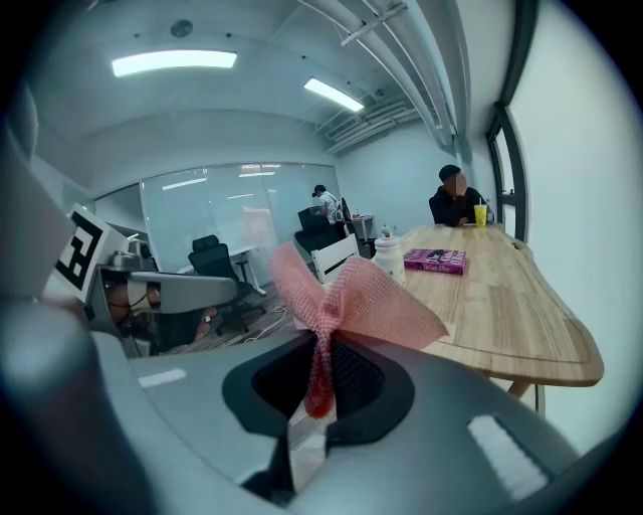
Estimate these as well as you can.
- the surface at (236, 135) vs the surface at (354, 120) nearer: The surface at (236, 135)
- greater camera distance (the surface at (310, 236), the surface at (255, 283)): The surface at (255, 283)
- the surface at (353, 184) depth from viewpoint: 12.9 feet
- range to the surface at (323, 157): 12.1 feet
